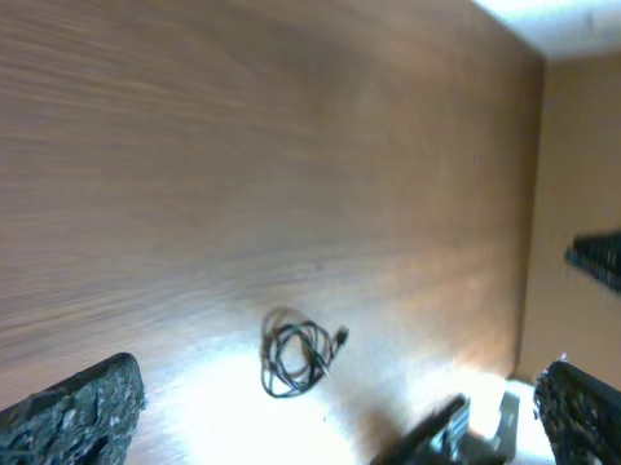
Of the surface at (89, 178) and the surface at (409, 386), which lies nearer to the camera? Format: JSON
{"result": "surface at (89, 178)"}
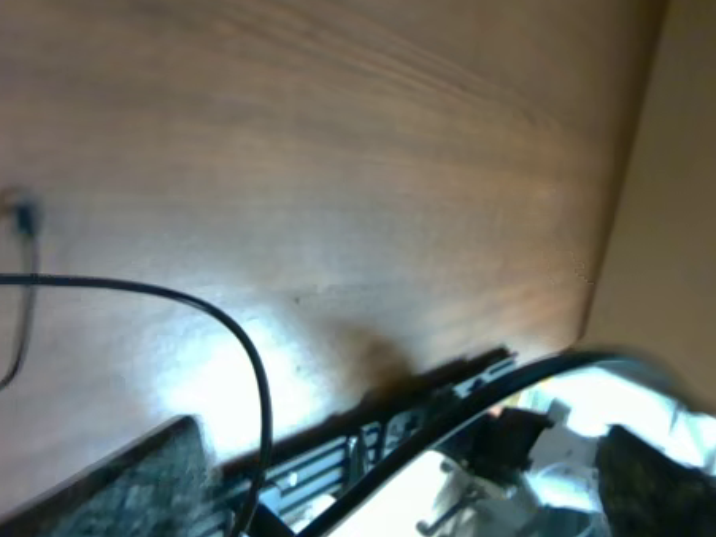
Of the surface at (521, 458) and the surface at (286, 42), which lies nearer to the camera? Format: JSON
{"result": "surface at (286, 42)"}
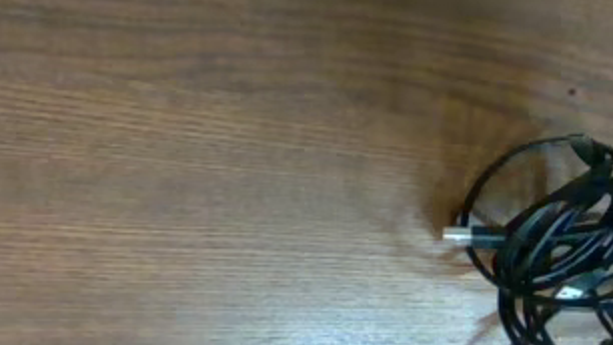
Of the surface at (601, 327) and the surface at (497, 23), which lies nearer to the camera? Format: JSON
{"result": "surface at (497, 23)"}
